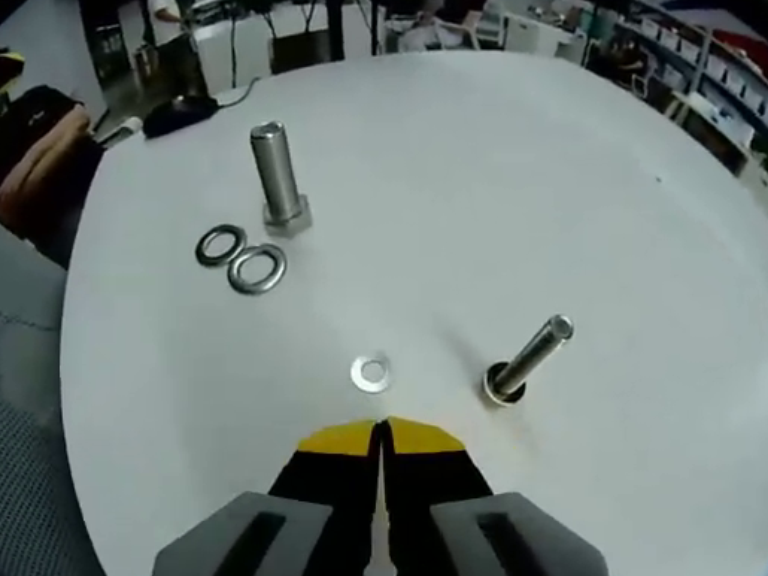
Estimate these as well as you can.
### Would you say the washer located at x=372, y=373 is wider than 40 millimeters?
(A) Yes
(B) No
(B)

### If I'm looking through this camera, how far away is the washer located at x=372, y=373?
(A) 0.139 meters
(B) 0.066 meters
(A)

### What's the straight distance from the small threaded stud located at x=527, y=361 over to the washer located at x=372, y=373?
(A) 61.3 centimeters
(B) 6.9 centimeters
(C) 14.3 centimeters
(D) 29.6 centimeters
(B)

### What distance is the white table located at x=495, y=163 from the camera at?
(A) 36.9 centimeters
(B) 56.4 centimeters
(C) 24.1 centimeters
(C)

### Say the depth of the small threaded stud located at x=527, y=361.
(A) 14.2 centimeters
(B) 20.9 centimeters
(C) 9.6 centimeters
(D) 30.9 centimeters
(C)

